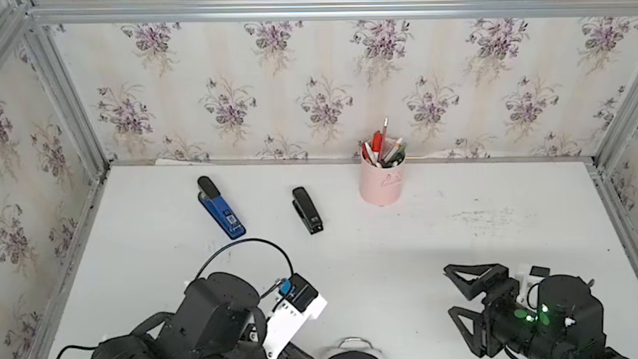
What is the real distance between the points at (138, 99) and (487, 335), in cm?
86.3
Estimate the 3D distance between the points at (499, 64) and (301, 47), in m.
0.411
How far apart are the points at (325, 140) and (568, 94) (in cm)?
54.1
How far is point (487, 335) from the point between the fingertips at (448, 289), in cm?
10.1
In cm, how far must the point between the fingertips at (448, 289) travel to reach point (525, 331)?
14.7
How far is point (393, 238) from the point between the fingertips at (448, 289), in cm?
33.1
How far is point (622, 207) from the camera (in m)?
1.209
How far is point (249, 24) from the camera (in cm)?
102.0
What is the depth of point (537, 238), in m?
1.107
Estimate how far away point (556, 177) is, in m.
1.222
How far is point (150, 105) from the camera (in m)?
1.145
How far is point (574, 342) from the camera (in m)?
0.594
